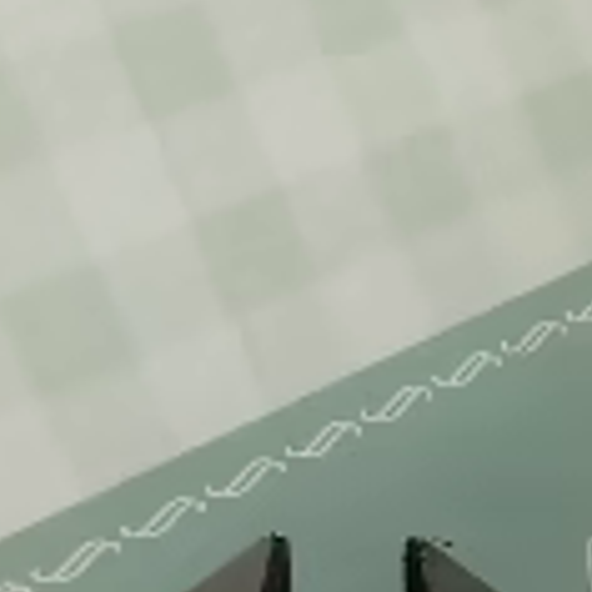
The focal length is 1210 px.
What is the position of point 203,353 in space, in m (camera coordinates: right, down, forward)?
(-0.035, 0.022, 0.457)

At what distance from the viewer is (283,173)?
1.569ft

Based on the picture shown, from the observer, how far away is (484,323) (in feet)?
1.636

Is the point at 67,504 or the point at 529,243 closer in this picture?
the point at 67,504

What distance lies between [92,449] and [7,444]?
0.098 ft

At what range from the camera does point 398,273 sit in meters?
0.489

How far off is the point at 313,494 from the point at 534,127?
186 millimetres

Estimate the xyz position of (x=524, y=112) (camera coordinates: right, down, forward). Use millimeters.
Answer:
(98, -78, 519)

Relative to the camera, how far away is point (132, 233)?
1.493ft

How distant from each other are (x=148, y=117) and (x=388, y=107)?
10.0 centimetres

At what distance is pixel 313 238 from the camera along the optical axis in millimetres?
479

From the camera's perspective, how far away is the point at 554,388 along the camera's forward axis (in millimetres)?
505

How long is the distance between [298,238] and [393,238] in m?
0.041

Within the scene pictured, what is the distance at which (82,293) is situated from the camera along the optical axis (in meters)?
0.446

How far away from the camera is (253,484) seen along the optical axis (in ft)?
1.495

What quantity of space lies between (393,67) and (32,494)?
0.732 ft

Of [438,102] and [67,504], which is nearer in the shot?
[67,504]

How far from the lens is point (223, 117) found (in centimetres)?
47.3

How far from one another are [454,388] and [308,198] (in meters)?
0.097

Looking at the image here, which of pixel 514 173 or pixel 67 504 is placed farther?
pixel 514 173

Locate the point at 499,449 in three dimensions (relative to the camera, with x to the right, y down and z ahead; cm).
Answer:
(8.4, 6.3, 49.2)
